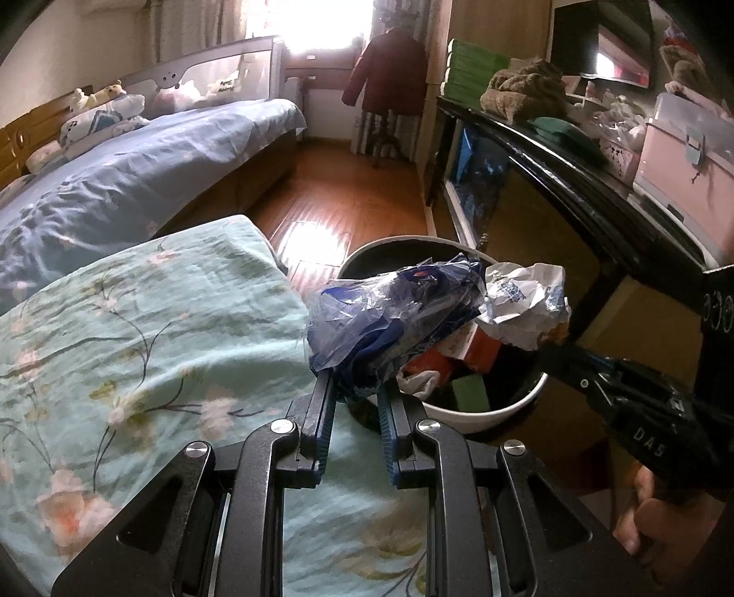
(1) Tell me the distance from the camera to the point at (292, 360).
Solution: 20.3 cm
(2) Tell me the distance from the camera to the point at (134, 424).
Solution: 14.6 cm
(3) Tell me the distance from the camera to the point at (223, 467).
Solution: 6.4 cm
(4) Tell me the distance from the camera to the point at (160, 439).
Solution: 14.5 cm
